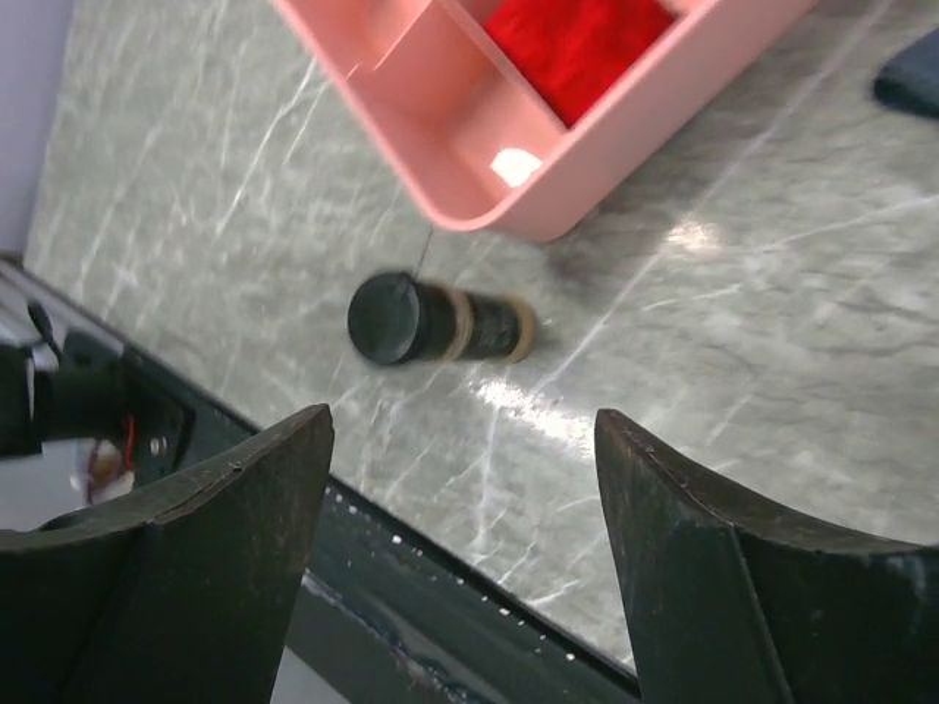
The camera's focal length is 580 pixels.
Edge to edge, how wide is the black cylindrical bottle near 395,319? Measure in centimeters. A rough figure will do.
3 centimetres
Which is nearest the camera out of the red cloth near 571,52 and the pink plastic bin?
the red cloth
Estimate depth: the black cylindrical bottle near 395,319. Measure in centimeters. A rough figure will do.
23 centimetres
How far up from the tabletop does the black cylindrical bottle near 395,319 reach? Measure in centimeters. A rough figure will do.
11 centimetres
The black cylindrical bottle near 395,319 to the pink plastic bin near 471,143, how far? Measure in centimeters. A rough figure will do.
15 centimetres
